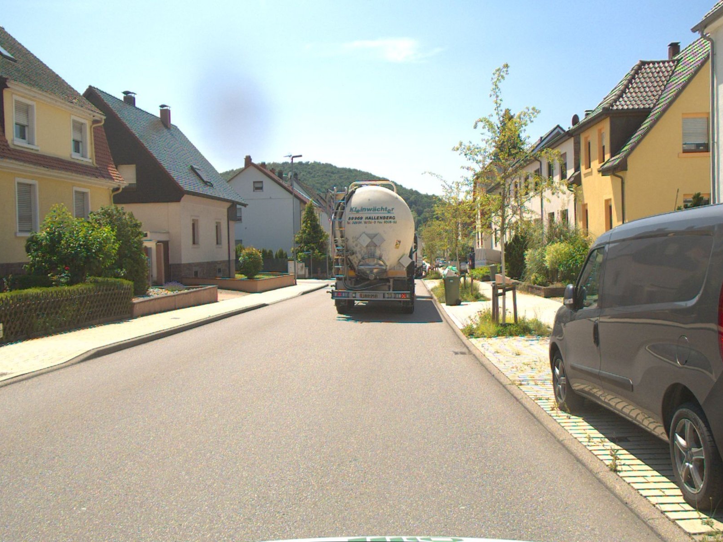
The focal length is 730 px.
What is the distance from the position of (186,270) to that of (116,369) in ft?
87.7

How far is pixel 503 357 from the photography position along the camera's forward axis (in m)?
12.1

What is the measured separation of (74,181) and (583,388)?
72.6 feet

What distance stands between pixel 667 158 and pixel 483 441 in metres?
23.2

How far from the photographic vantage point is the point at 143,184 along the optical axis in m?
36.6

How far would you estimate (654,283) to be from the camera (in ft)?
17.0

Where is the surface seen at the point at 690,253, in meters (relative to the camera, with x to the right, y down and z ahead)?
(2.07, -0.11, 4.57)

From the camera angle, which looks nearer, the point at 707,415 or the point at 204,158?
the point at 707,415

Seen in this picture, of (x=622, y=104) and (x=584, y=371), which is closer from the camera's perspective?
(x=584, y=371)

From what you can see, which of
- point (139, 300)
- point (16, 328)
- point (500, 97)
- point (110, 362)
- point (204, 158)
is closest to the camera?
point (110, 362)

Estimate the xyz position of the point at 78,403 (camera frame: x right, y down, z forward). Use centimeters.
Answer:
(-329, 147, 852)

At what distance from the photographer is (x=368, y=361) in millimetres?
11952

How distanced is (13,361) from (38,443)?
5.82 m

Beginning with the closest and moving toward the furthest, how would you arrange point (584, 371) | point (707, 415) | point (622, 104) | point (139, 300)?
1. point (707, 415)
2. point (584, 371)
3. point (139, 300)
4. point (622, 104)

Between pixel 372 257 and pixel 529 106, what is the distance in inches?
257

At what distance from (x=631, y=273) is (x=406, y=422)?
8.94ft

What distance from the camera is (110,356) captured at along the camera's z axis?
1274cm

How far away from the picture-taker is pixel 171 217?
36624 millimetres

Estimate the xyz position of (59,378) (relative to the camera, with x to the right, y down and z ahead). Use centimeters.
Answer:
(-425, 144, 1030)

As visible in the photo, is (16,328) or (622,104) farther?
(622,104)

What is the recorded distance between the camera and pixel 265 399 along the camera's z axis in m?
8.48

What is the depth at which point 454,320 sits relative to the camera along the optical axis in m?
20.3

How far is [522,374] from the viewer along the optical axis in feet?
33.2
